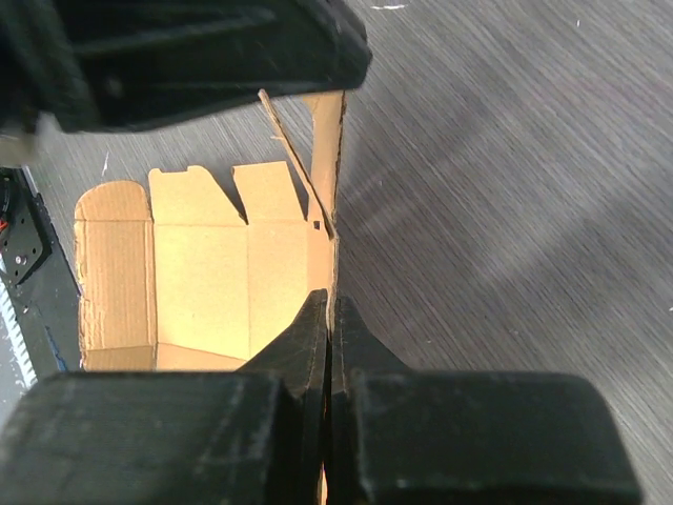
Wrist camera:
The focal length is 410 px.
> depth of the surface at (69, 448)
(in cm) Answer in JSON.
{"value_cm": 3.1}
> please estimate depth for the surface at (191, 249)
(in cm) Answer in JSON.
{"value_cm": 30.0}
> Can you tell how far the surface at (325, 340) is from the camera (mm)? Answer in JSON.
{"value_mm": 98}
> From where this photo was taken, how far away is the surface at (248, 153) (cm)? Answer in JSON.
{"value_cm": 31.1}
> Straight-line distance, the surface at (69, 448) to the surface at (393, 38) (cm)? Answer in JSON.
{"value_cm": 28.1}
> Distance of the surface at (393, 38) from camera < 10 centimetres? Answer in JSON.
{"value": false}
